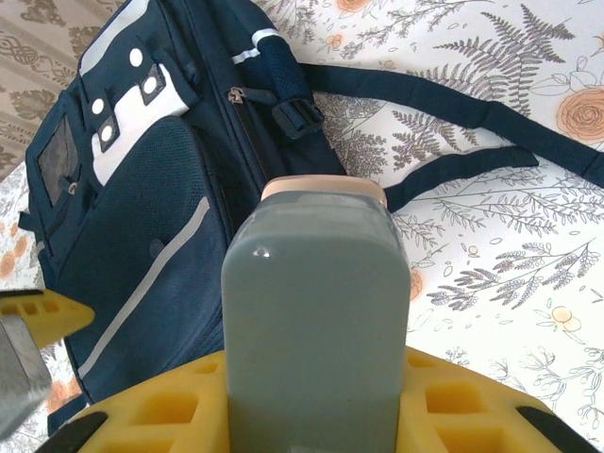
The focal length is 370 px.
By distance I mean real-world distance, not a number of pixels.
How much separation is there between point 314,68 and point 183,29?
123 millimetres

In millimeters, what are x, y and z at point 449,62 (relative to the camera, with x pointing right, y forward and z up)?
(120, 303, 136)

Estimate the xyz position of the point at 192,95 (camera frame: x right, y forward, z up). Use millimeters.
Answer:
(-82, 269, 96)

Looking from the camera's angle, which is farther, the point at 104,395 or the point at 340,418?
the point at 104,395

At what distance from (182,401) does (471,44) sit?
1.091ft

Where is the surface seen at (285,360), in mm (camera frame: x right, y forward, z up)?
(-3, 65, -24)

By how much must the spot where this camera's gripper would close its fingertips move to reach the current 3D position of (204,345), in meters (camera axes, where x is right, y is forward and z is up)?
(-0.063, 0.132, -0.038)

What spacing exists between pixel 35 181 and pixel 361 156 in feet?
1.221

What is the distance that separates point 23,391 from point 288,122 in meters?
0.219

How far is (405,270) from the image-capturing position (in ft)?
0.200

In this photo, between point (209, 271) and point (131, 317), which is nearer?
point (209, 271)

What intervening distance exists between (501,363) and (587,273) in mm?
81

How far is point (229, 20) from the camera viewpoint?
33.6 centimetres

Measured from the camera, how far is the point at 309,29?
376 mm

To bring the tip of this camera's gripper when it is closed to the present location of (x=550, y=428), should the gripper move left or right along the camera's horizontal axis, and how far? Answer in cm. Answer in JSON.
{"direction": "right", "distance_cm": 3.8}

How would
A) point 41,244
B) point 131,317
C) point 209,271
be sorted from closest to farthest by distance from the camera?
1. point 209,271
2. point 131,317
3. point 41,244

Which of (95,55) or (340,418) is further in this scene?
(95,55)

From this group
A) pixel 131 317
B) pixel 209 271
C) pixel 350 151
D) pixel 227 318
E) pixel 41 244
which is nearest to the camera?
pixel 227 318

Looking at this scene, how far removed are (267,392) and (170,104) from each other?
0.260 metres

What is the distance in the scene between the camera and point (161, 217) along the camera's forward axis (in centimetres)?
25.4

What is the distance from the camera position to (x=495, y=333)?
0.253 metres

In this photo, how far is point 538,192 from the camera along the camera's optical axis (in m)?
0.257

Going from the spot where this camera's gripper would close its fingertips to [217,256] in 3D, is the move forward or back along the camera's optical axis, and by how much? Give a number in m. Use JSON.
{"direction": "forward", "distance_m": 0.121}

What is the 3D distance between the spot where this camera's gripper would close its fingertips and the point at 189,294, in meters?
0.156

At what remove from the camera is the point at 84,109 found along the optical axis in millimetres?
356

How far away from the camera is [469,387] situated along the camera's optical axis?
0.223 feet

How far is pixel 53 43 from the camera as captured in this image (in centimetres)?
49.0
